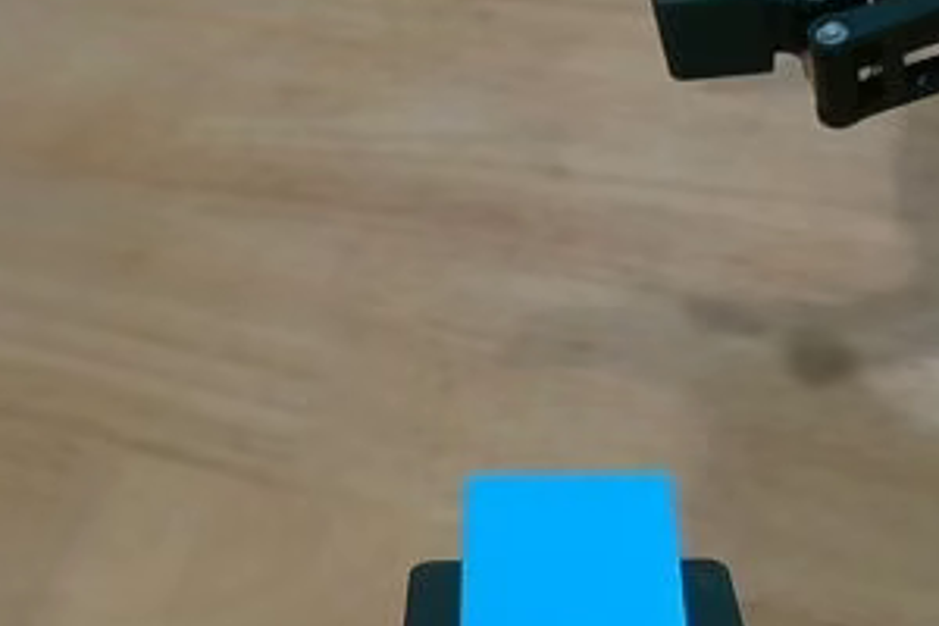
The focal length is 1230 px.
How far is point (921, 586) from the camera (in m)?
0.26
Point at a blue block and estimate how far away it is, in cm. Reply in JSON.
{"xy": [574, 618], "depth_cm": 16.1}
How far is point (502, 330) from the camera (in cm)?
31.5
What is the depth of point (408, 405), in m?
0.30
